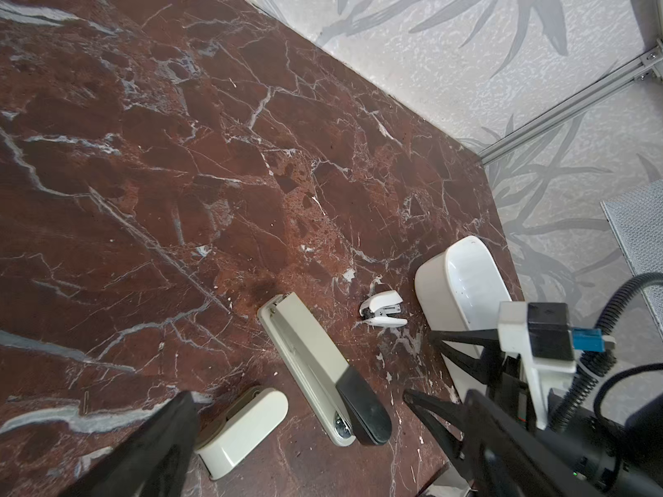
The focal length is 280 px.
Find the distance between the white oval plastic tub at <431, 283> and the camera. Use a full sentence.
In this image, the depth of the white oval plastic tub at <431, 283> is roughly 0.390 meters.
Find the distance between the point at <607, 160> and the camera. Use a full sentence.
In this image, the depth of the point at <607, 160> is roughly 0.651 meters.
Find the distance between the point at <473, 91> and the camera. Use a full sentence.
In this image, the depth of the point at <473, 91> is roughly 0.651 meters.
